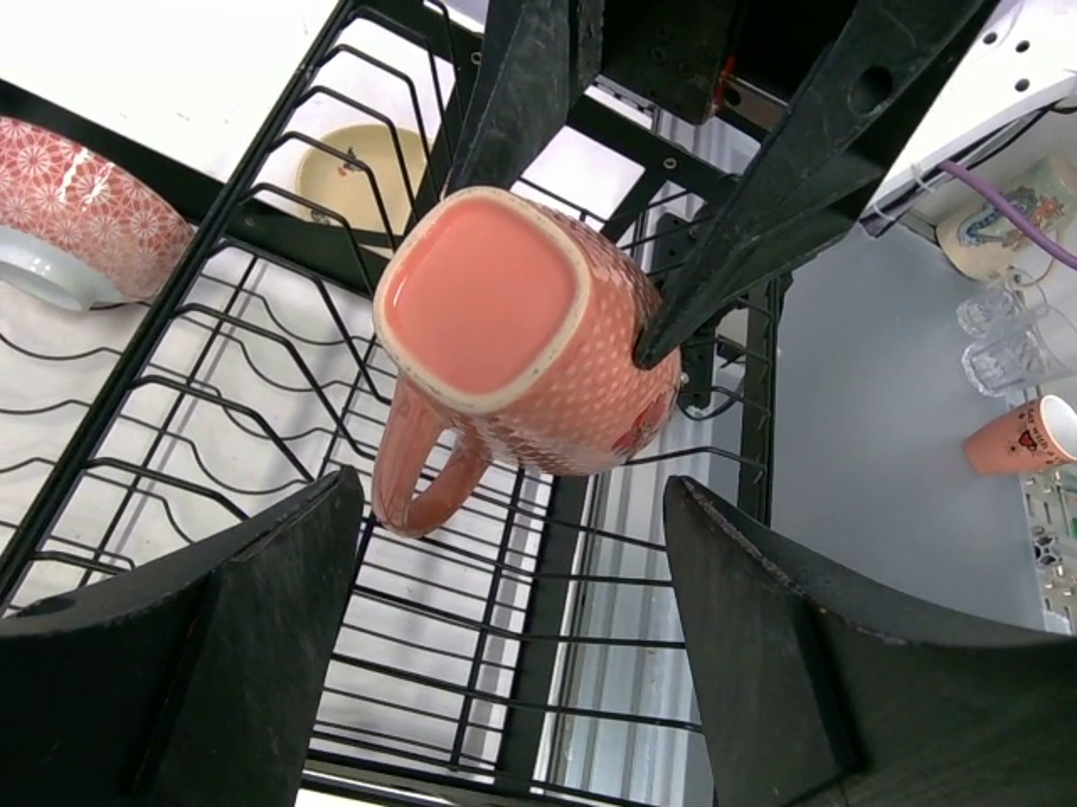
### Would a person facing the camera need to reach to their right to get the small pink-patterned bowl located at (91,239)?
Yes

### Which way should a virtual pan shift the view, left or right, so that the rack located at (196,404) drifts toward the centre?
Left

### Would the part of the rack located at (196,404) survive a crop that discards the left half of the image?
No

